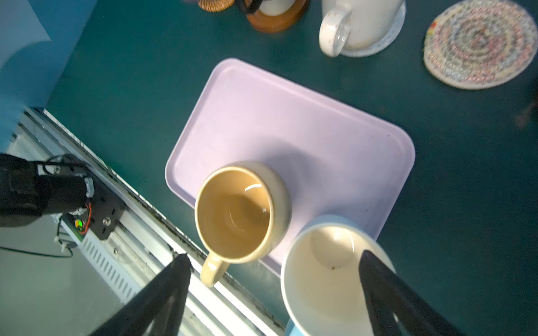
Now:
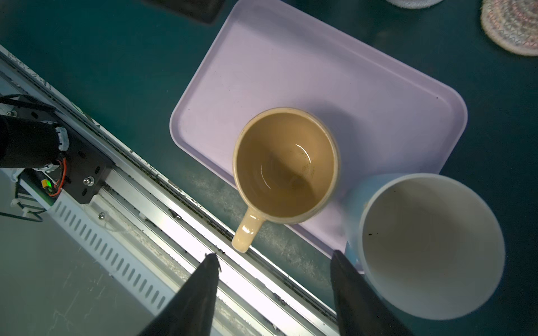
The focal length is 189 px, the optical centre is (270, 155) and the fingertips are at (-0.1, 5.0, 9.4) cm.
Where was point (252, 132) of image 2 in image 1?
[208, 187]
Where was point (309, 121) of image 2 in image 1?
[250, 176]
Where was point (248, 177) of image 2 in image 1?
[207, 223]
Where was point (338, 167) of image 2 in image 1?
[277, 212]
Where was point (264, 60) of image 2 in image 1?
[238, 113]
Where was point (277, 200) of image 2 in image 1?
[229, 243]
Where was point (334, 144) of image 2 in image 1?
[270, 194]
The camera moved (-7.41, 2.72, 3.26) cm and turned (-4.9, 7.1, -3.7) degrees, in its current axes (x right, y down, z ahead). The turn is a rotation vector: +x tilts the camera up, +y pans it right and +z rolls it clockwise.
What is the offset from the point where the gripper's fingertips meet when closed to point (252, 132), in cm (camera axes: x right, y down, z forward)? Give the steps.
In image 1: (208, 187)
Lens distortion: small
With the camera's turn undone = (208, 187) rotated by (4.9, -7.1, 3.7) degrees = (180, 167)
Parallax in x = 180 - 252 = -72 px
Pixels from centre = 180 - 270 = -90 px
Depth = (focal length * move right - pixels from centre * move ahead) / parallax = (189 * (-7.41) - (-90) * 3.26) / (-72) = (-1400.49 - (-293.4)) / (-72) = -1107.09 / (-72) = 15.4 cm
Right of the camera: about -1.5 cm
Down from the camera: about -1.7 cm
From the fingertips = (right, down, depth) - fingertips = (-1.5, -1.7, 15.4) - (-0.1, 5.0, 9.4) = (-1.4, -6.7, 6.0) cm
Between the fingers? no
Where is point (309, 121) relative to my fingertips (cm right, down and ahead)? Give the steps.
In image 1: (250, 176)
Lens distortion: small
With the camera's turn undone = (250, 176) rotated by (4.9, -7.1, 3.7) degrees = (225, 158)
Parallax in x = 225 - 309 = -84 px
Pixels from centre = 225 - 270 = -45 px
Depth = (focal length * move right - pixels from centre * move ahead) / parallax = (189 * (-7.41) - (-45) * 3.26) / (-84) = (-1400.49 - (-146.7)) / (-84) = -1253.79 / (-84) = 14.9 cm
Right of the camera: about 3.1 cm
Down from the camera: about -2.5 cm
From the fingertips = (right, down, depth) - fingertips = (3.1, -2.5, 14.9) - (-0.1, 5.0, 9.4) = (3.2, -7.5, 5.5) cm
Between the fingers? no
